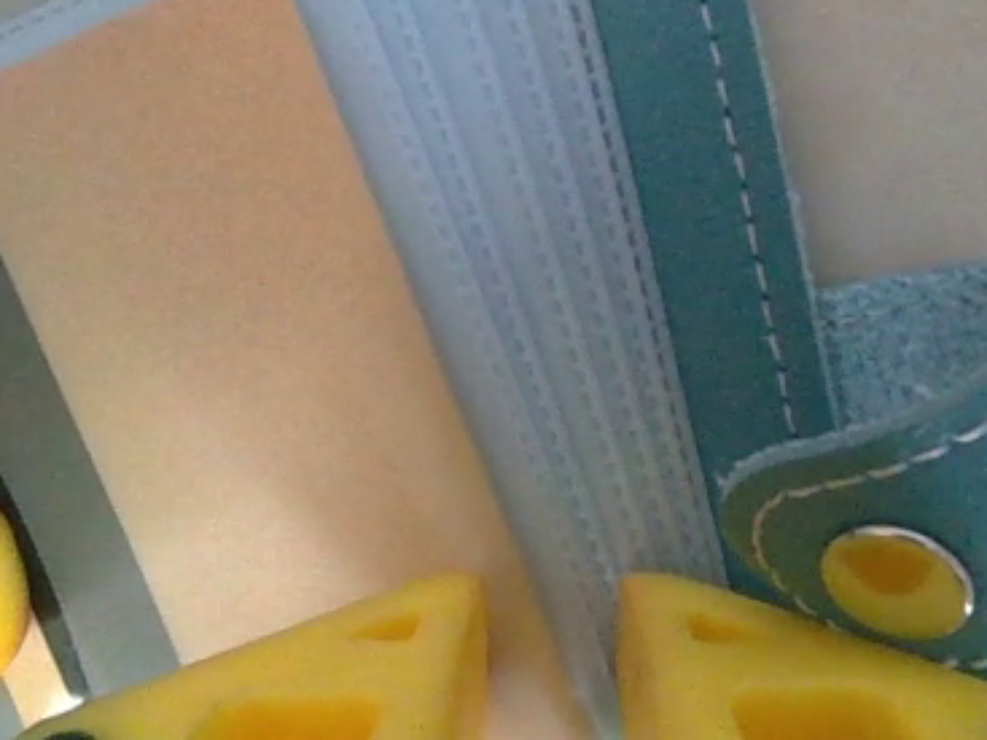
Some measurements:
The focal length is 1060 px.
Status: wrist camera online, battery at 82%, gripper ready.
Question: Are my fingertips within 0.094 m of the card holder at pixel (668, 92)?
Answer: Yes

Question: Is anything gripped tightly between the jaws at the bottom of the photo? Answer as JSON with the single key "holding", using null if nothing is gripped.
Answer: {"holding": null}

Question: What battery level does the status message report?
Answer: 82%

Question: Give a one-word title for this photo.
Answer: Sleeves

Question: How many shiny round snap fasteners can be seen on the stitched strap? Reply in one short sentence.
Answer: There is one snap fastener on the strap.

